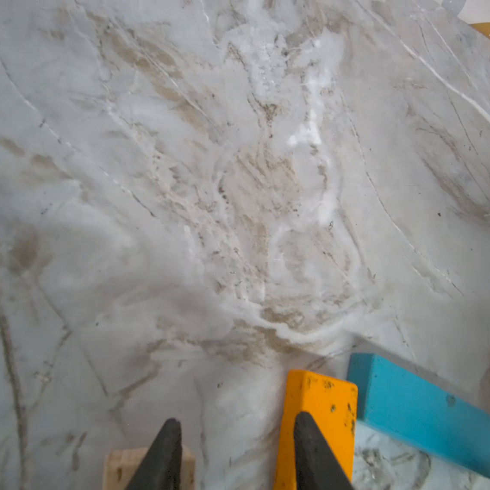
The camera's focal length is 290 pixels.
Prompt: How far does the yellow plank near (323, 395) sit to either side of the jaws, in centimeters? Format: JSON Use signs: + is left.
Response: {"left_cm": -4.0}

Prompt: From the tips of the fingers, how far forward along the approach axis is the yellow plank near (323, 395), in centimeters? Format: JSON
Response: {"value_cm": 2.4}

